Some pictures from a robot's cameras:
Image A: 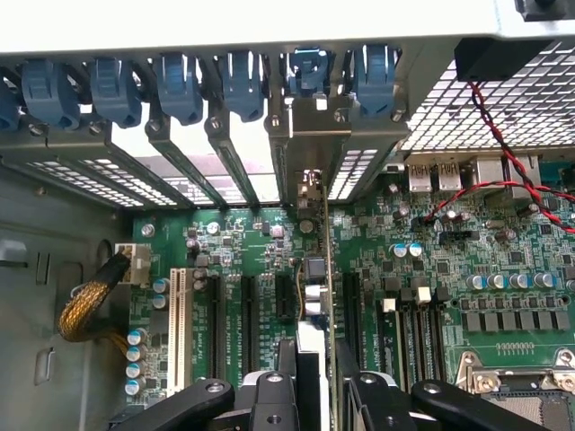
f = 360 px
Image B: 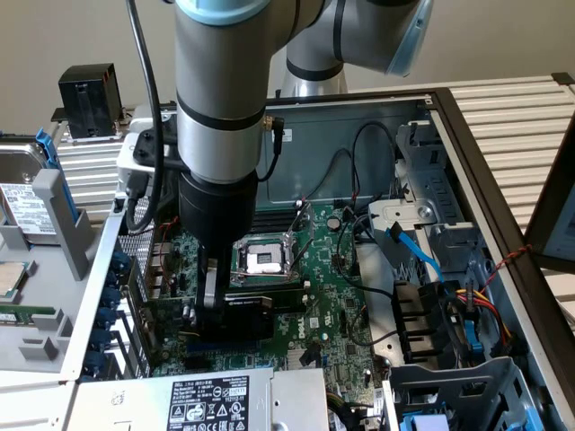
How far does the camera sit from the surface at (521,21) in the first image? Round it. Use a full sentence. The photo places the surface at (521,21) in the first image at a depth of 8 cm.
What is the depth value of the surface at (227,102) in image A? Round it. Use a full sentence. Measured from the camera, the surface at (227,102) in image A is 11 cm away.
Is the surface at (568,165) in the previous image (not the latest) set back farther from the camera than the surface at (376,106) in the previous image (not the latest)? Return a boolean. true
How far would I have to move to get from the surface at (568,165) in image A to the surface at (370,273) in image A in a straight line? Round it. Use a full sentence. A string stretched from the surface at (568,165) in image A to the surface at (370,273) in image A would measure 14 cm.
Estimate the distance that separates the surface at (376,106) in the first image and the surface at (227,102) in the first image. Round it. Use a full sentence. The surface at (227,102) in the first image lies at a distance from the surface at (376,106) in the first image of about 5 cm.
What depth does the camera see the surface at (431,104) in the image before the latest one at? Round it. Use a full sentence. The surface at (431,104) in the image before the latest one appears at a camera distance of 14 cm.
